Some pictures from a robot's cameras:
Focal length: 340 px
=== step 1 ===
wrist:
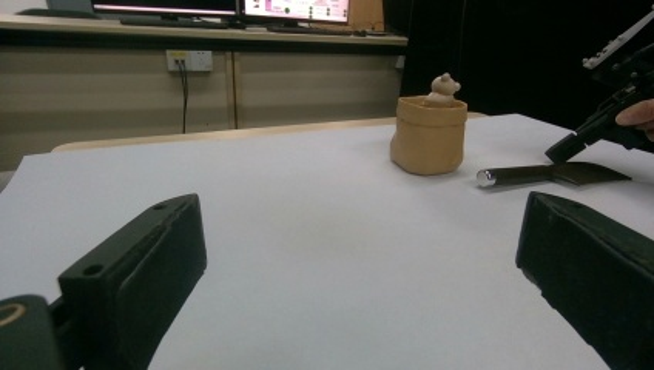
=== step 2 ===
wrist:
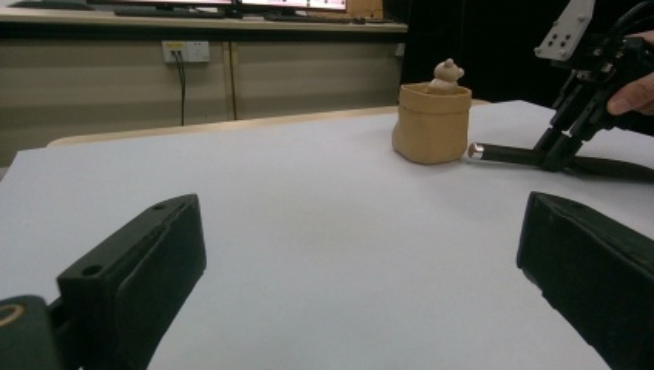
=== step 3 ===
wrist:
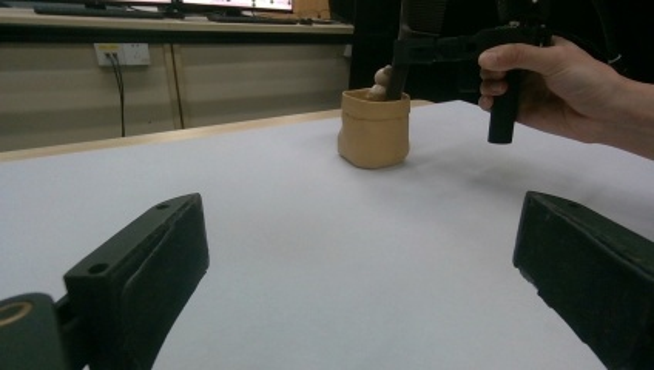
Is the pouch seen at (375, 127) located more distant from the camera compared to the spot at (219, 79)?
no

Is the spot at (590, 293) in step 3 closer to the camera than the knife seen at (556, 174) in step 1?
yes

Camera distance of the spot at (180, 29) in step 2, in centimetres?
124.7 centimetres

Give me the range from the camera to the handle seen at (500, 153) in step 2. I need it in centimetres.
36.6 centimetres

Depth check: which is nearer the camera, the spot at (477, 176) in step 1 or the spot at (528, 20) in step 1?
the spot at (477, 176) in step 1

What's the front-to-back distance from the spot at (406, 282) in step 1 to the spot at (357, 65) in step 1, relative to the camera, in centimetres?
143.2 centimetres

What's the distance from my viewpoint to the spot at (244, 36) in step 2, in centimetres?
134.0 centimetres

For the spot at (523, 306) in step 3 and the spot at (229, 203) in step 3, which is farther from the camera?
the spot at (229, 203) in step 3

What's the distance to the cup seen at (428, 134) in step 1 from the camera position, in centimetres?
35.6 centimetres

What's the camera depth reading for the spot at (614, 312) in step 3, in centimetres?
6.1 centimetres

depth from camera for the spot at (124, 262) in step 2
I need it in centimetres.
6.1 centimetres

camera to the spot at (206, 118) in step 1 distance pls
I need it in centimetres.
145.6 centimetres

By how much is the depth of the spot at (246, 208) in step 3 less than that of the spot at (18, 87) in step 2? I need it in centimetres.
84.0 centimetres

